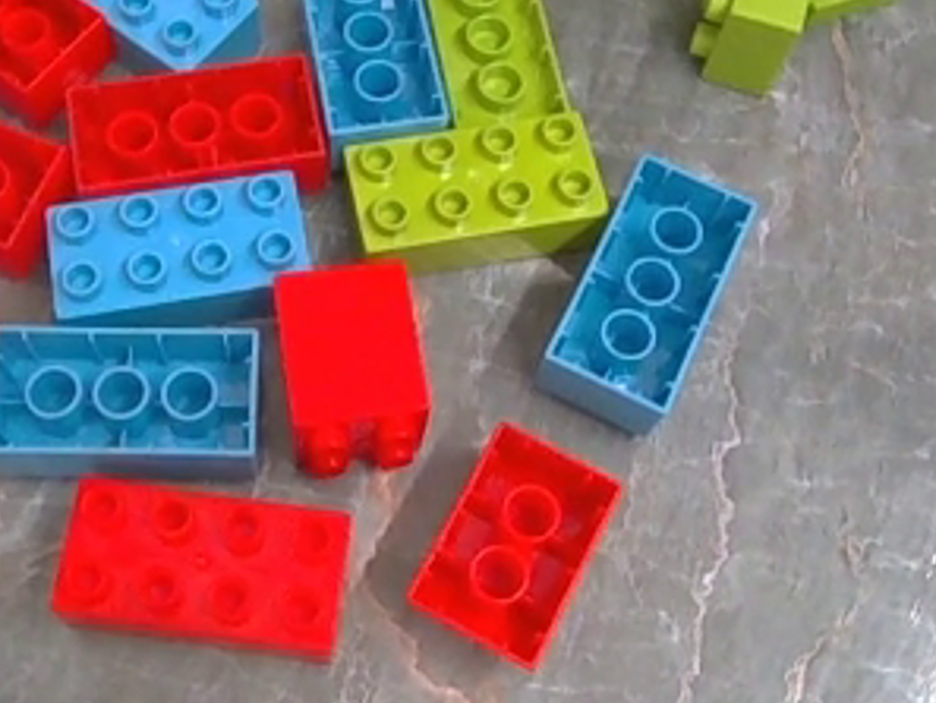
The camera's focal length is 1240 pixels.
Question: If x-coordinates increased from the right edge toward the left edge, would the small red brick @ [515, 546] have a lower x-coordinate than the tipped red brick @ [351, 364]?
Answer: yes

Question: Suppose a coordinate system puts the tipped red brick @ [351, 364] at a higher x than the small red brick @ [515, 546]. Toward which image side, right or left, does x increase?
Answer: left

